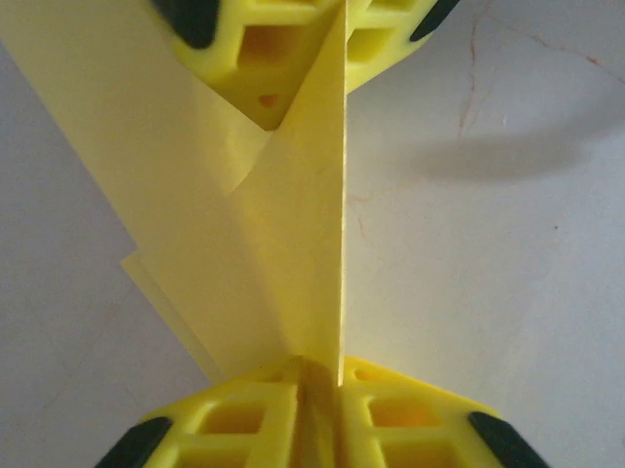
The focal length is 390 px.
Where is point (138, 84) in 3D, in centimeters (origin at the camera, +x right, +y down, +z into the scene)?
(-5.1, -4.4, 11.1)

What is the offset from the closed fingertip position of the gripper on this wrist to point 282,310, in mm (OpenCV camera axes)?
(-9, -15, 5)

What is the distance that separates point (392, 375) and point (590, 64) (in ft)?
0.348

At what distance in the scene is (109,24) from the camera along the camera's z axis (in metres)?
0.114

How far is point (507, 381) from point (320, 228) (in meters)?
0.061

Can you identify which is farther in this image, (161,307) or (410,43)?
(161,307)

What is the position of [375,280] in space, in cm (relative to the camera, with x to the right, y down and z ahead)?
(1.6, 1.2, 10.1)

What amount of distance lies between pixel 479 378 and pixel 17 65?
15.7 centimetres

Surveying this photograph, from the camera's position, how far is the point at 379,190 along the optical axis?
0.105 metres

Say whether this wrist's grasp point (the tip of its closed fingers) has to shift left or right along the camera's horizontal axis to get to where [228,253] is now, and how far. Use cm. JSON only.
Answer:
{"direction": "left", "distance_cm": 2.4}

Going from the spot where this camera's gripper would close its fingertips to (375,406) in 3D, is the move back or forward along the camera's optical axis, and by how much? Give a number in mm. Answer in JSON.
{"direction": "back", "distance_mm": 24}

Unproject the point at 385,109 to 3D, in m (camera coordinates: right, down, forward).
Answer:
(0.020, -0.035, 0.109)

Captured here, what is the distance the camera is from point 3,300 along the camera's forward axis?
0.101 meters

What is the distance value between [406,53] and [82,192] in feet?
0.300

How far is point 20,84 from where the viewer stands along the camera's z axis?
0.111m

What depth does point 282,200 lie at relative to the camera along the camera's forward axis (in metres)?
0.100

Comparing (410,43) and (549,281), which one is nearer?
(410,43)

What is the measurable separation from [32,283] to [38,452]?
0.043m

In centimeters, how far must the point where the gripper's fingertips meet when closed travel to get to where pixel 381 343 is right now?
1.8

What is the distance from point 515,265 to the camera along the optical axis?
101mm

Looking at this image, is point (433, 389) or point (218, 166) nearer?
point (433, 389)

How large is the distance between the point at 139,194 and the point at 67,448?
6.7cm

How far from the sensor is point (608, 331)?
0.098 meters

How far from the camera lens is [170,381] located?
97mm

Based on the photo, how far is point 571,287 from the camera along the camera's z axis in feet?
0.328
